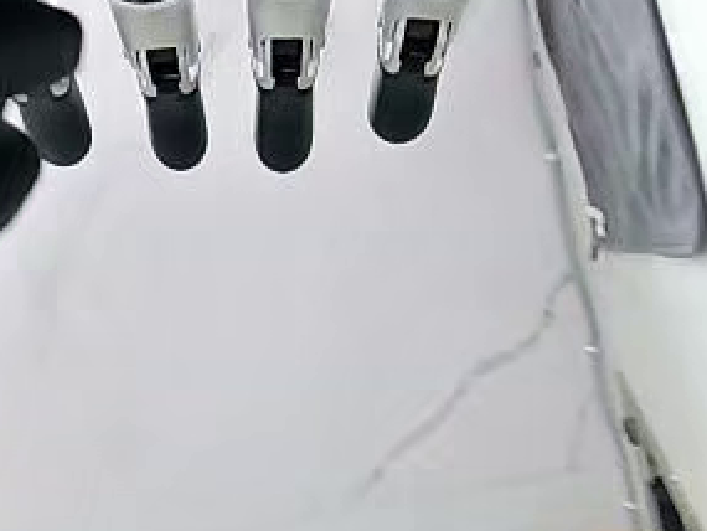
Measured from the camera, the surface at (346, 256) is 826 millimeters away.
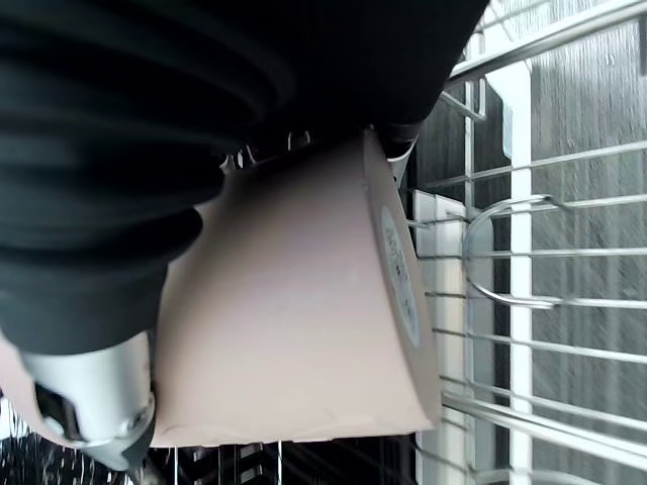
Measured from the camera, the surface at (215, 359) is 86 millimeters away.
